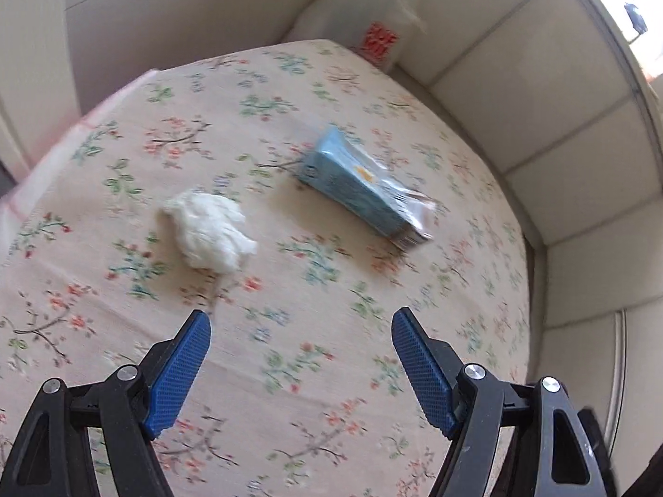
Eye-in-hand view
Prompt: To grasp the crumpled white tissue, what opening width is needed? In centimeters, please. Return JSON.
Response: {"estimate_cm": 4.5}

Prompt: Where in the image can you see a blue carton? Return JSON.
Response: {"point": [357, 190]}

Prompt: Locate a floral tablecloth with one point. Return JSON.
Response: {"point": [307, 399]}

